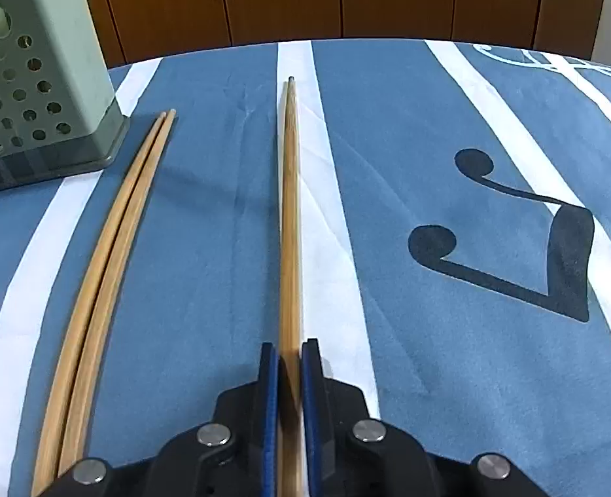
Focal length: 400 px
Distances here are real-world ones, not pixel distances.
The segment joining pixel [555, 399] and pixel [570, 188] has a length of 12.5 centimetres.
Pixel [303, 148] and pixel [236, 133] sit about 4.3 centimetres from each other.
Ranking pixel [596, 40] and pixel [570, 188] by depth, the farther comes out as pixel [596, 40].
